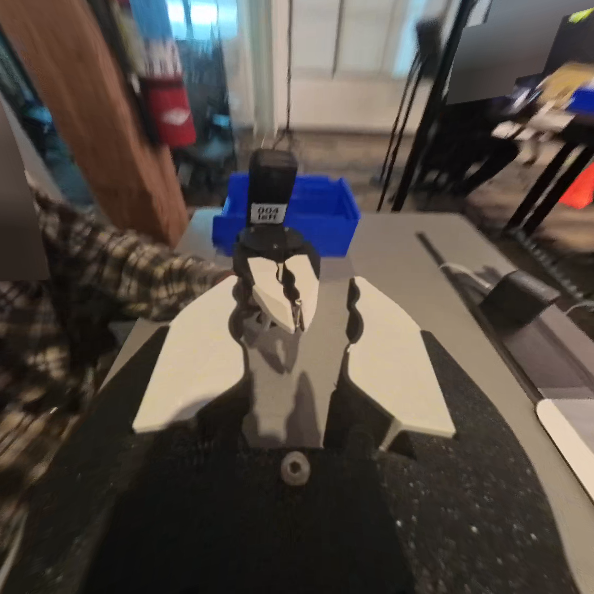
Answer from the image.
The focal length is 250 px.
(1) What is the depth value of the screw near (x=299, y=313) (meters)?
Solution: 0.210
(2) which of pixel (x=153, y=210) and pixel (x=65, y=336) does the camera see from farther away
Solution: pixel (x=153, y=210)
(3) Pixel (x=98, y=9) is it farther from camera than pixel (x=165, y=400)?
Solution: yes
